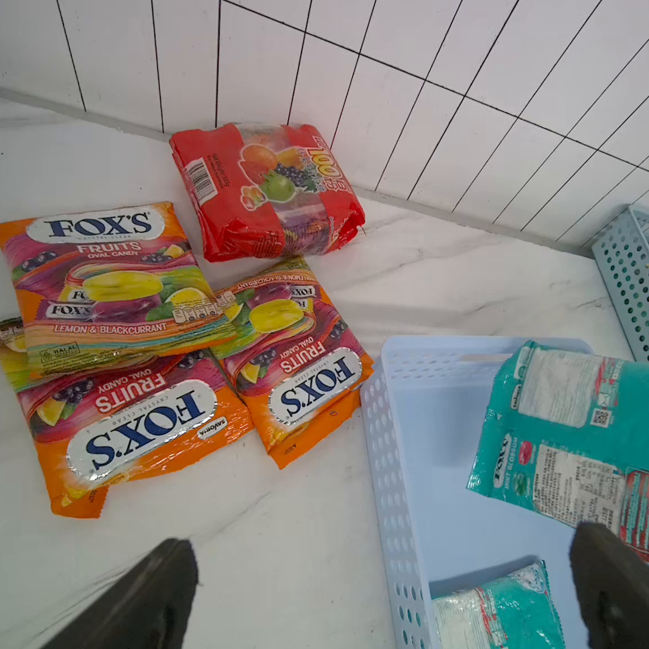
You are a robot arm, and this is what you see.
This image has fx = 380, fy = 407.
How much is the width of the orange candy bag at (296, 362)?
A. 416 mm
B. 222 mm
C. 119 mm
Answer: C
hey which is further back, the orange candy bag at (296, 362) or the teal candy bag at (595, 429)
A. the teal candy bag
B. the orange candy bag
Answer: B
I need the width of the red bag at (273, 199).
A. 103 mm
B. 157 mm
C. 237 mm
Answer: B
Using depth, how far is the basket at (631, 248) from the orange candy bag at (296, 362)?
A. 542 mm
B. 249 mm
C. 368 mm
Answer: A
Which is nearer to the camera, would you say: the basket at (631, 248) or the red bag at (273, 199)?
A. the red bag
B. the basket
Answer: A
Checking: how far is the red bag at (273, 199) from the teal candy bag at (595, 429)?
A. 188 mm
B. 325 mm
Answer: B
